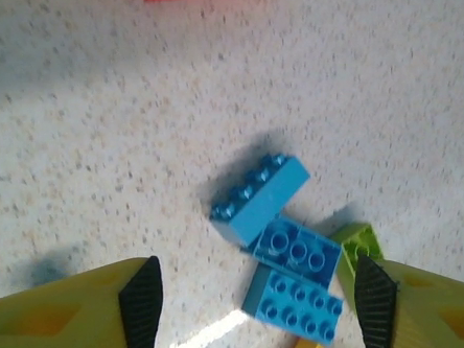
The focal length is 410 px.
> In a straight line, how far is the green lego at pixel (354, 237) from the fingertips? Reply in plain English.
It's 220 millimeters.
> How far is the small blue plastic studded brick at pixel (255, 203) from where the fingertips are? Reply in plain English.
About 154 millimeters.
